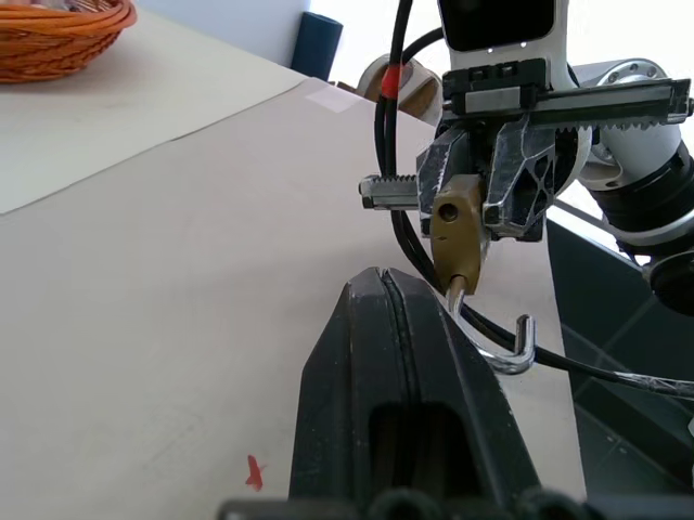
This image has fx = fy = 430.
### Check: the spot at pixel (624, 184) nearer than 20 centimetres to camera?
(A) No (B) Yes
A

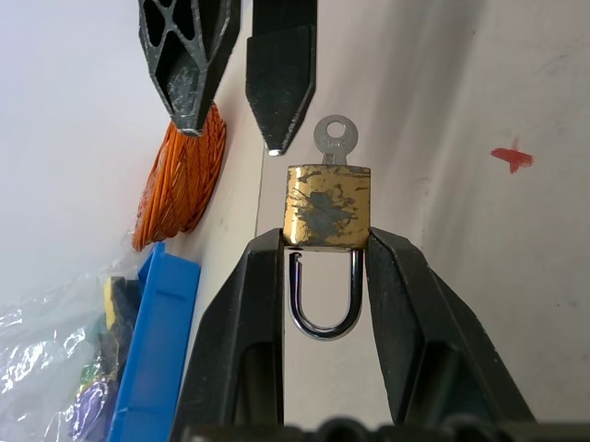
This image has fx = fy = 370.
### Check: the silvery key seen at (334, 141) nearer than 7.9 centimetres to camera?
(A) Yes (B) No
B

